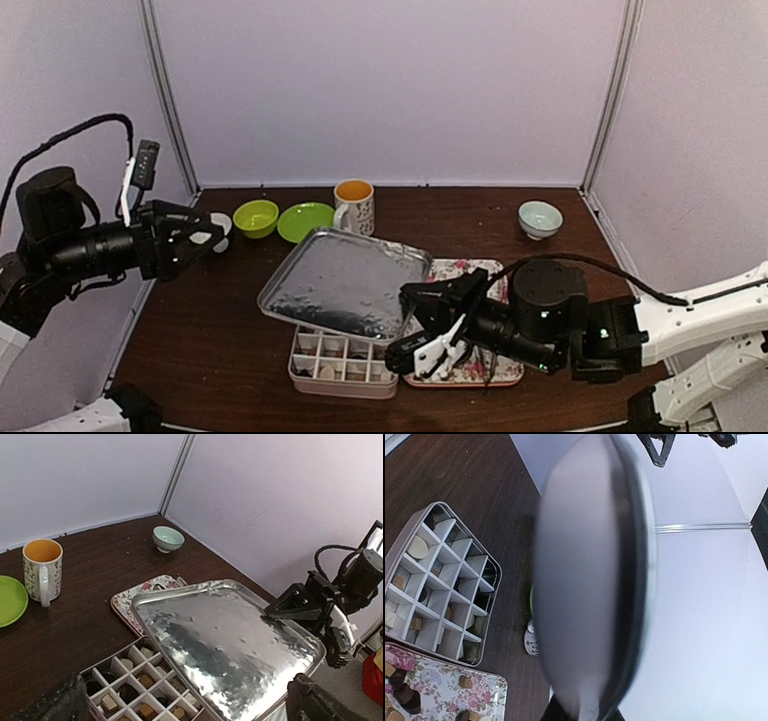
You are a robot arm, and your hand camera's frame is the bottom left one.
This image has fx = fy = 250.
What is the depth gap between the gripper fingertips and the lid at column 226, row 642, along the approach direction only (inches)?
5.0 in.
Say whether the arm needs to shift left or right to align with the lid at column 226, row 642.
Right.
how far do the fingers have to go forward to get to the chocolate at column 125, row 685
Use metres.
0.203 m.
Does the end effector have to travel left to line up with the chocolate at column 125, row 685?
Yep.
